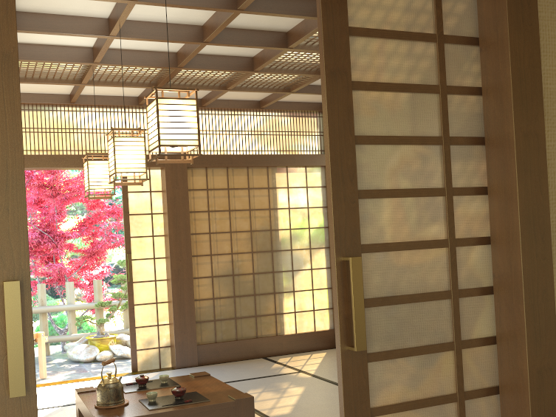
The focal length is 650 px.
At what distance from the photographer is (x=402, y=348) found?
2214 mm

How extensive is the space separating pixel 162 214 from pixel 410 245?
538cm

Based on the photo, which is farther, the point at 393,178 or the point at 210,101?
the point at 210,101

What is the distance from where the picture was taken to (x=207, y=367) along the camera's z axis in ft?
23.1

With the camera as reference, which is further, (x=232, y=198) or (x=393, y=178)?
(x=232, y=198)

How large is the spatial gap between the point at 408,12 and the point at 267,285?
564 cm

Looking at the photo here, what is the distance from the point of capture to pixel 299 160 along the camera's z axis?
789cm

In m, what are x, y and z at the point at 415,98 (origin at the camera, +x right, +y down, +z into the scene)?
(0.47, -0.38, 2.30)

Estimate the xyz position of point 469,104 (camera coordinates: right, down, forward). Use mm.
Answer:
(688, -372, 2401)

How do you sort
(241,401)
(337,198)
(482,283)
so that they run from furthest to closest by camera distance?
(241,401)
(482,283)
(337,198)

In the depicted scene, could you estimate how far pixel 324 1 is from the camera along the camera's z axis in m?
2.16

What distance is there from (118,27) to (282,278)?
3985 mm

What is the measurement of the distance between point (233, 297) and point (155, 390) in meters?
2.99

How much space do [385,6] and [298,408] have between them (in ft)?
12.1

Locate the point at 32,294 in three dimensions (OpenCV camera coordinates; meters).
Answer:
(-3.93, 1.37, 10.30)

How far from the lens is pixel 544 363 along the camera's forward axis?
2.24 m

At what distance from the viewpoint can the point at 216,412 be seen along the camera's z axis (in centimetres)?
407

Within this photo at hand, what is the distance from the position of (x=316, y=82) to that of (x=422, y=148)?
4.83 m

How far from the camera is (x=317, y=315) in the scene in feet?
26.1

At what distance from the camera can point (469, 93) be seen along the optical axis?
2.40 metres

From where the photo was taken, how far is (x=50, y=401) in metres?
5.81

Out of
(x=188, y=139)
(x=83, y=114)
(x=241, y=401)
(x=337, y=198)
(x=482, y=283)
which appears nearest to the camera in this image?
(x=337, y=198)
